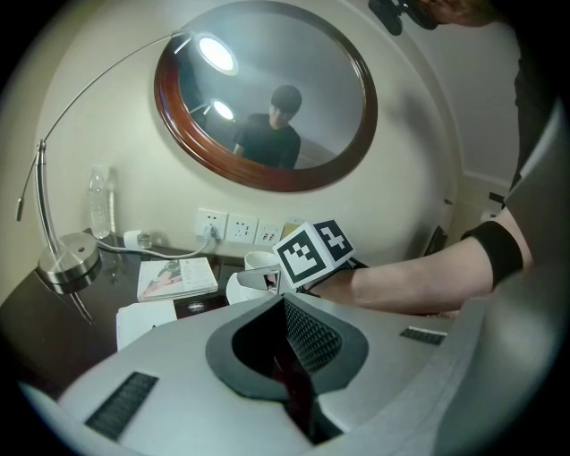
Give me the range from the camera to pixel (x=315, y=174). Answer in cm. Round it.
About 42 centimetres.
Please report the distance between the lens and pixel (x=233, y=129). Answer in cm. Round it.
About 30 centimetres.
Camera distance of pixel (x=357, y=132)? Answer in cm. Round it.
About 42 centimetres.
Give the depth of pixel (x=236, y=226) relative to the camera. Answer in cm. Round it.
About 41 centimetres.
